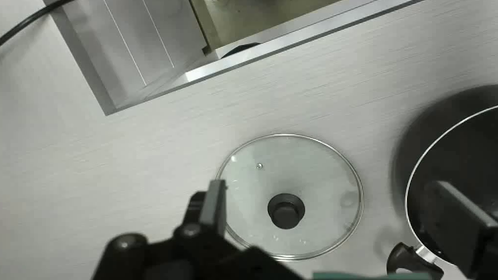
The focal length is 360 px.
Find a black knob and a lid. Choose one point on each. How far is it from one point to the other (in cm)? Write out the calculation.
Black knob: pixel (286, 206), depth ≈ 55.2 cm
Lid: pixel (292, 181), depth ≈ 60.1 cm
Offset in the image plane ≈ 3.8 cm
Depth offset = 60.1 − 55.2 = 4.9 cm
Straight-line distance = √(offset in the image plane² + depth offset²) = √(3.8² + 4.9²) = 6.2 cm
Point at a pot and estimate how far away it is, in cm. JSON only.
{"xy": [485, 142], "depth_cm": 51.4}
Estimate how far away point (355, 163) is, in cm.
57.1
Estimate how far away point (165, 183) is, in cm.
64.2
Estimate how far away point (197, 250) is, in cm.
10.7
